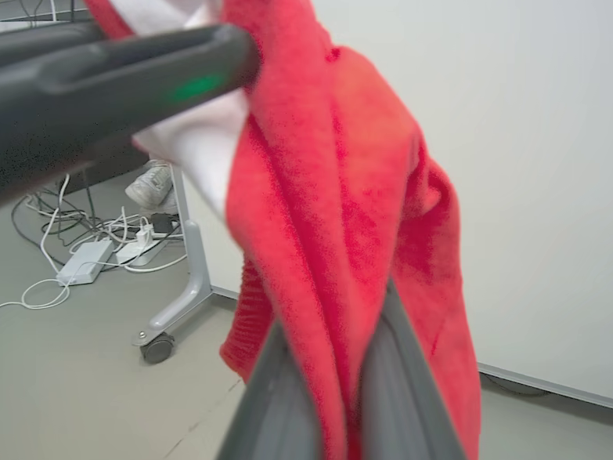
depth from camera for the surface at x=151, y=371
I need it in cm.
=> 82.5 cm
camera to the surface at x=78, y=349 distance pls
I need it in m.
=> 0.898 m
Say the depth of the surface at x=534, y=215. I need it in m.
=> 0.516 m
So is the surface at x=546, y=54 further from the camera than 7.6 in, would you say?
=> yes
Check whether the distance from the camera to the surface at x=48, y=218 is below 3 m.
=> yes
